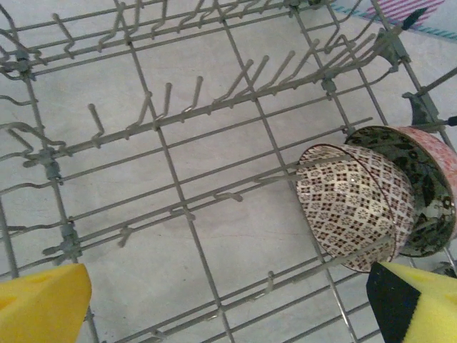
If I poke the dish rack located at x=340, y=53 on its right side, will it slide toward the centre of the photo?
yes
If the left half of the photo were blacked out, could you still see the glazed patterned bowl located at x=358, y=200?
yes
